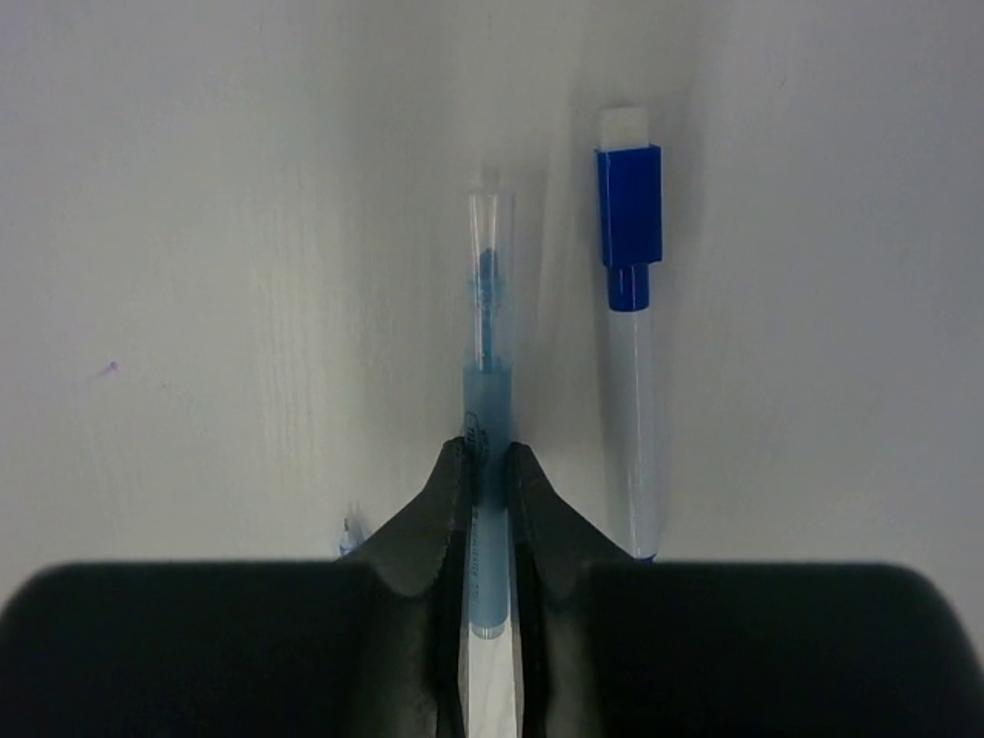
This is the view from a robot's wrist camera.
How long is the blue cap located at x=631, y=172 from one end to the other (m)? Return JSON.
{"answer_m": 0.03}
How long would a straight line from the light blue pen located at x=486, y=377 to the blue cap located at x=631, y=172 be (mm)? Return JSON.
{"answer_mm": 54}
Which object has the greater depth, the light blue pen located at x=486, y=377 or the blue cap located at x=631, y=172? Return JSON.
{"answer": "light blue pen"}
